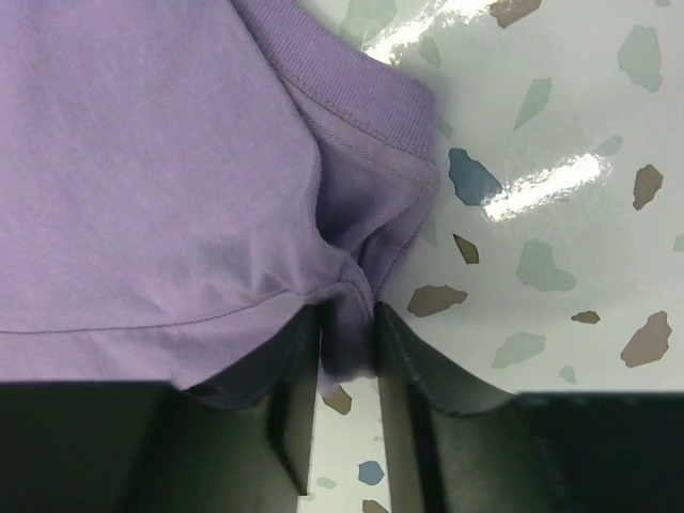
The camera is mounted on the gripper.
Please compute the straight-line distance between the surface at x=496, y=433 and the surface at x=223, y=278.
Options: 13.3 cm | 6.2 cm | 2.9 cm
13.3 cm
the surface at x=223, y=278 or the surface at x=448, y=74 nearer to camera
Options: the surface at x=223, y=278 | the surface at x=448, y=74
the surface at x=448, y=74
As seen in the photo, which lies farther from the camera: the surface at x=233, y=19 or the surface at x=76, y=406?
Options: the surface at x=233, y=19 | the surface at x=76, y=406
the surface at x=233, y=19
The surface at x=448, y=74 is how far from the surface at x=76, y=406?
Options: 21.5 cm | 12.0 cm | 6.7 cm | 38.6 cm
12.0 cm
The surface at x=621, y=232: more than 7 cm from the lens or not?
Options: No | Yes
Yes
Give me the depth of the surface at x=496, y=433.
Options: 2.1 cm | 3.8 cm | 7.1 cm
3.8 cm
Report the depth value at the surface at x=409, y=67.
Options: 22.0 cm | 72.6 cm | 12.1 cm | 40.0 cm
12.1 cm
